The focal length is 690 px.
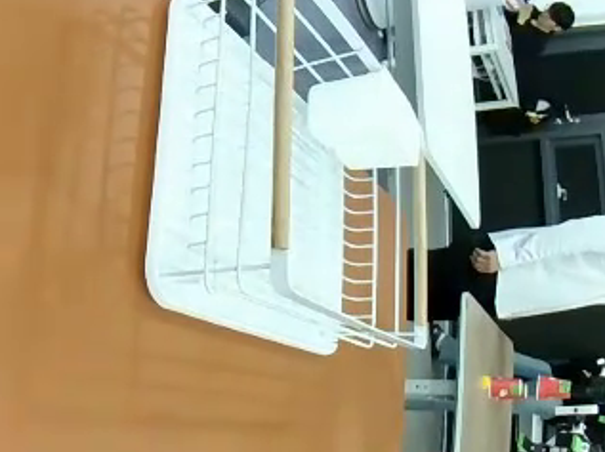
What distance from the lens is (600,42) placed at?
472.0cm

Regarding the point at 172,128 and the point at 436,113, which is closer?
the point at 172,128

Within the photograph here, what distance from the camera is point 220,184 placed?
2.288 ft

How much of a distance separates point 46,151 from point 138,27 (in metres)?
0.18

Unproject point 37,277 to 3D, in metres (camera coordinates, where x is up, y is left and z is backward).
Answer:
(-0.035, 0.187, -0.463)

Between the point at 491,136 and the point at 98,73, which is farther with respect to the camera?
the point at 491,136

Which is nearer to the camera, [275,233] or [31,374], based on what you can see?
[31,374]

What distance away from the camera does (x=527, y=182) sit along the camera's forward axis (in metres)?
4.86

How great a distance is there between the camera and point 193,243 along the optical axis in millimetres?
647

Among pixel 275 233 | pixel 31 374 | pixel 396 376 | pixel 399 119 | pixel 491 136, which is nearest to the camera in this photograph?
pixel 31 374

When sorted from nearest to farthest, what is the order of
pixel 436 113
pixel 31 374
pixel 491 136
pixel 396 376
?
pixel 31 374 → pixel 396 376 → pixel 436 113 → pixel 491 136

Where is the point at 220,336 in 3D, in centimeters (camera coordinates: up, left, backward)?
(-11.0, 8.1, -68.1)

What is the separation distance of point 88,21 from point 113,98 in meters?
0.07

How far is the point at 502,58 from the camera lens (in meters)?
3.86

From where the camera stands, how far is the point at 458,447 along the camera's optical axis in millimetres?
1994

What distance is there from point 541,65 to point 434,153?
3969 mm

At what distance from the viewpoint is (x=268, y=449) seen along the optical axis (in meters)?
0.75

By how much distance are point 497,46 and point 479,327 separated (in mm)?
2031

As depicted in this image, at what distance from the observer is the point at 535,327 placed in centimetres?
470.3

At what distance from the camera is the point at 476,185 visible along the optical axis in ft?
5.88

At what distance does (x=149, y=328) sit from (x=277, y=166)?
177mm

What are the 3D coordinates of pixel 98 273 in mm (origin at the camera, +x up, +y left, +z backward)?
(-36, 159, -523)

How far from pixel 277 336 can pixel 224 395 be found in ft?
0.40
